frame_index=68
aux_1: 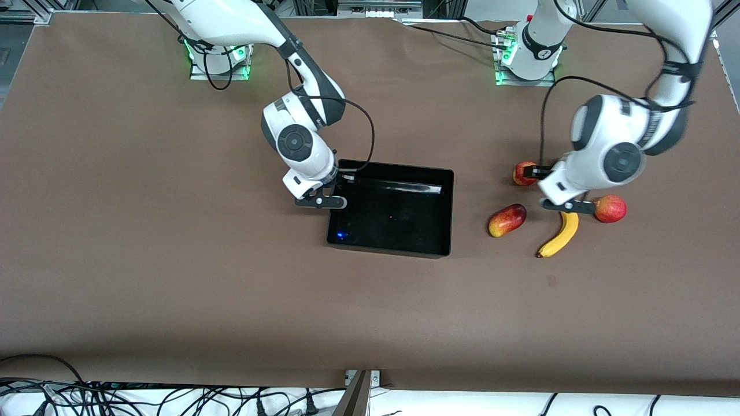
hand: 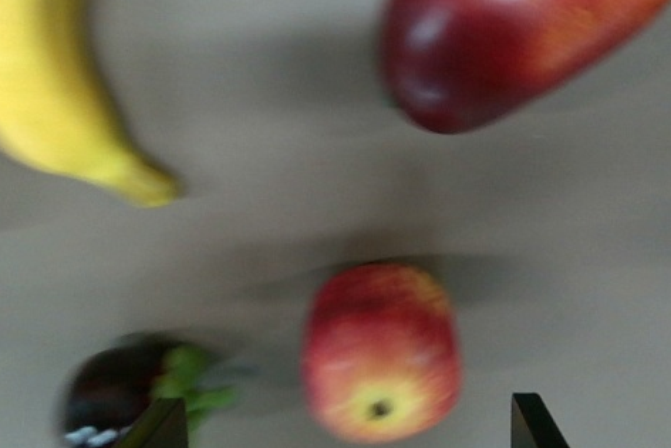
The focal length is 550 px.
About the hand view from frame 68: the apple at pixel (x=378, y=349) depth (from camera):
8.3 inches
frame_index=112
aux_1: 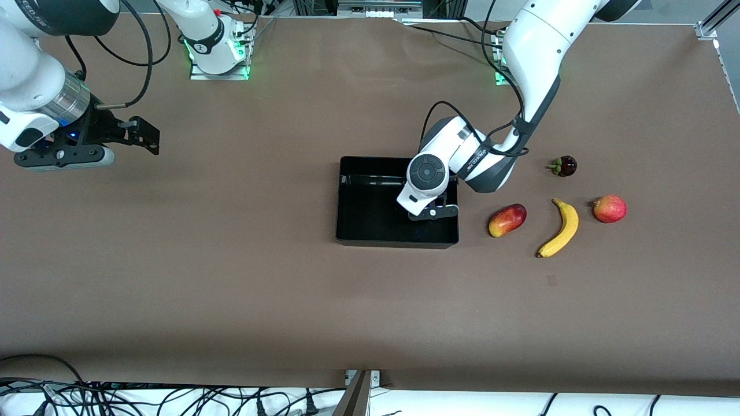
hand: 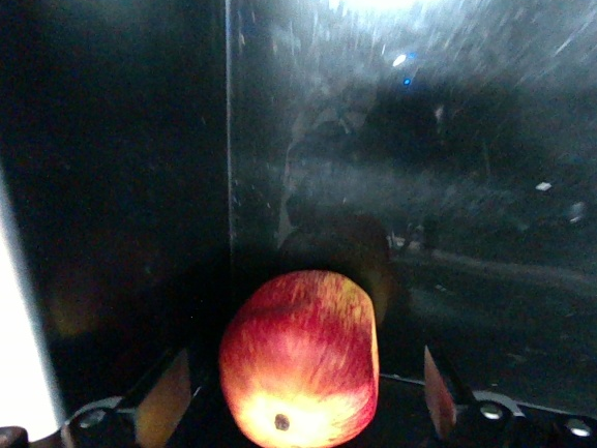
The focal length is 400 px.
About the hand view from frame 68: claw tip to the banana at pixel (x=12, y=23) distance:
6.6 inches
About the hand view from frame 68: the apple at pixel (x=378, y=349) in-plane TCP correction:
right: 0.3 inches and up: 0.0 inches
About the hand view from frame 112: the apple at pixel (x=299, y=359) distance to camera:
5.9 inches
